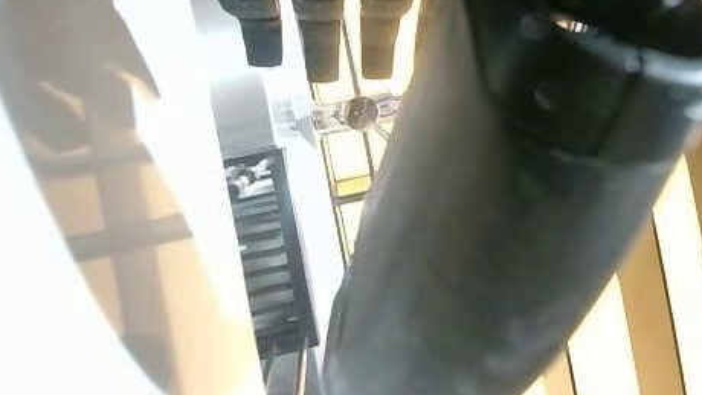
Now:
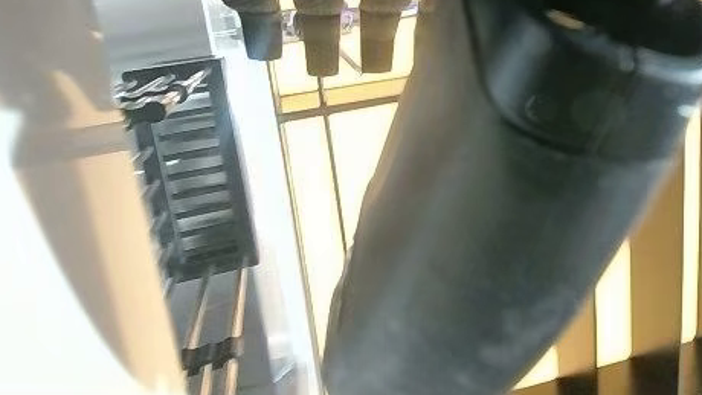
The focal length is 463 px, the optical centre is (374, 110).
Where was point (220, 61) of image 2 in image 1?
[282, 151]
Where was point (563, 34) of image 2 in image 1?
on the gripper
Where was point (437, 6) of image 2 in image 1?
on the gripper
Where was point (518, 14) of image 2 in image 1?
on the gripper
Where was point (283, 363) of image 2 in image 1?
out of view
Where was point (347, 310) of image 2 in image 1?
on the gripper
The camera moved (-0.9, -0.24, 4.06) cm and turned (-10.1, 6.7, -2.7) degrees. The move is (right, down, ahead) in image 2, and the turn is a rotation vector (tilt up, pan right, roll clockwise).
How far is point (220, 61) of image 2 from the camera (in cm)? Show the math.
Match in image 1: (282, 151)
Lens distortion: small
Without the rotation = (282, 151) rotated by (10.1, -6.7, 2.7) degrees = (224, 63)
Shift in x = 224 - 220 = 4 px, too small to triangulate
Depth by eye ~ 45.8 cm
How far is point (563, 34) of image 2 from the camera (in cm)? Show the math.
Match in image 1: it moves with the camera, so can't triangulate
Depth by eye ~ 4.6 cm
